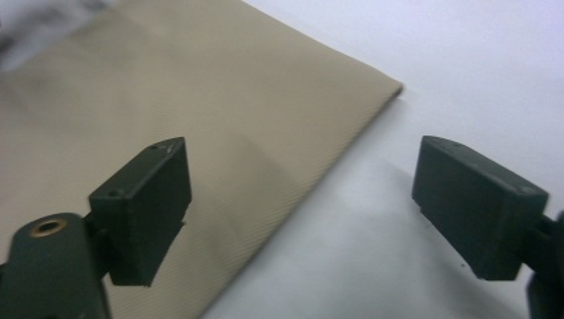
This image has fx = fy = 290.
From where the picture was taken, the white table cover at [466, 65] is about 0.129 m away.
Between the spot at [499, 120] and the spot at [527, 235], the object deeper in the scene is the spot at [499, 120].
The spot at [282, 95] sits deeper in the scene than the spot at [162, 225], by 0.051 m.
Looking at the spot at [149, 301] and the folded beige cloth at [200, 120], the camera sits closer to the spot at [149, 301].
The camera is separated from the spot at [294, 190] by 0.113 m.
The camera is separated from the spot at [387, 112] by 0.125 m.
